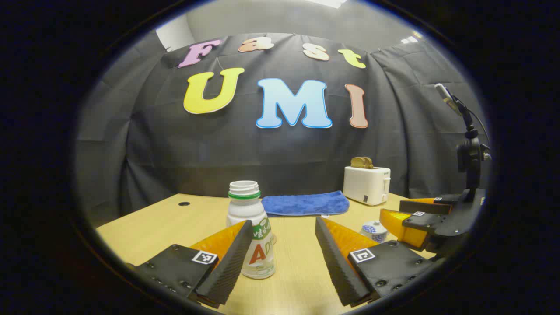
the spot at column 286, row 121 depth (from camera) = 63.8 cm.
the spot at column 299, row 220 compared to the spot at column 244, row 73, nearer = The spot at column 299, row 220.
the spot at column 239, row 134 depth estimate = 62.3 cm.
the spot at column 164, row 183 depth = 59.7 cm.
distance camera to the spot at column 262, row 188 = 63.6 cm.
